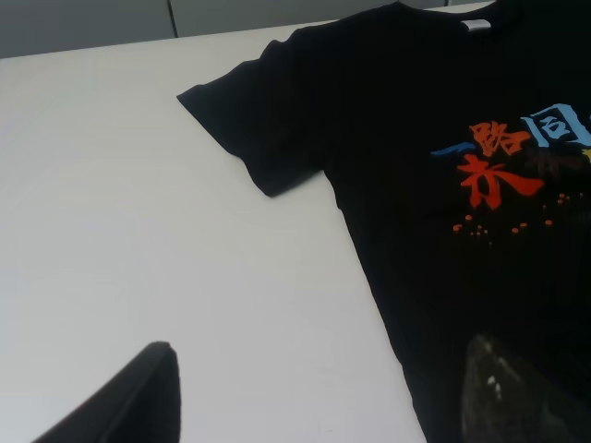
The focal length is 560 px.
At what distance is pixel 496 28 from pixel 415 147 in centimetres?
23.0

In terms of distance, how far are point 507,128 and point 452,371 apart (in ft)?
0.881

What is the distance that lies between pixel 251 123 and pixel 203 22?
0.314 metres

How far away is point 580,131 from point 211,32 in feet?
1.693

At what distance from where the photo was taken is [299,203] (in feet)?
1.653

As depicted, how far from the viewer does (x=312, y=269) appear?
459mm

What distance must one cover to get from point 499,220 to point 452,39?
26.5 cm

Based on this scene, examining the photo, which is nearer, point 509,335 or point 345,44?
point 509,335

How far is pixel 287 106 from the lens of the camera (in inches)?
22.82

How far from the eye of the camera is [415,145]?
21.36 inches

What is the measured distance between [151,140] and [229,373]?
261 mm

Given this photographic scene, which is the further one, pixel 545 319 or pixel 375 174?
pixel 375 174

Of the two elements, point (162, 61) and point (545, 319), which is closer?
point (545, 319)

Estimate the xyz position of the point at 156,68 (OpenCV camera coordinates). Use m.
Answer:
(-0.155, -0.168, 0.635)

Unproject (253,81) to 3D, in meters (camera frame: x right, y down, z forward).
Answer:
(-0.045, -0.147, 0.607)

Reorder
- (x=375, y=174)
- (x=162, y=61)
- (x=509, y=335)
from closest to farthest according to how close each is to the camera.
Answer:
(x=509, y=335), (x=375, y=174), (x=162, y=61)

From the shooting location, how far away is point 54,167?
53.9cm

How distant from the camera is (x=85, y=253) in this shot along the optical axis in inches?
18.67

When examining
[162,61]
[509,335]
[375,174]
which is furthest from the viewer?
[162,61]

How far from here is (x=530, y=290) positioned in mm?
439

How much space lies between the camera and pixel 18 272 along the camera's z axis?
463mm

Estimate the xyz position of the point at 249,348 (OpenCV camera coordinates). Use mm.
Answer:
(-33, 96, 416)

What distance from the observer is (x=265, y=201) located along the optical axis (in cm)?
50.5
